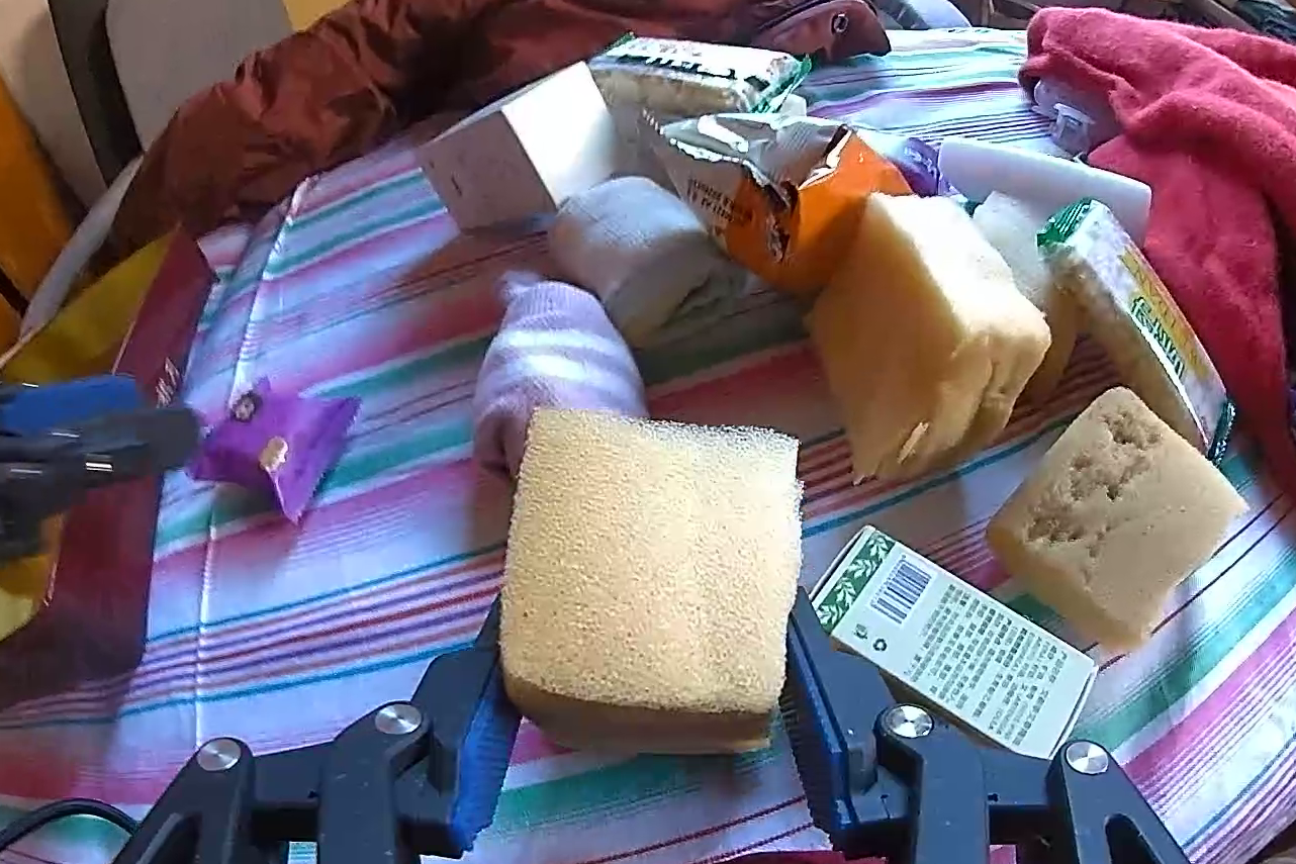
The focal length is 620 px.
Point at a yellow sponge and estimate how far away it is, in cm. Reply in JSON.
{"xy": [650, 584], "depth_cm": 9.1}
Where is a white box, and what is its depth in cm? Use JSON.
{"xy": [543, 141], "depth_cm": 22.4}
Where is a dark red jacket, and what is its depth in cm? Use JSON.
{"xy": [448, 36], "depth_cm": 35.3}
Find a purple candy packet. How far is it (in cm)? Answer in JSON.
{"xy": [274, 443], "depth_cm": 20.4}
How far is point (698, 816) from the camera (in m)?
0.14
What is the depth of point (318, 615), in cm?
18.4
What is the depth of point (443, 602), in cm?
18.3
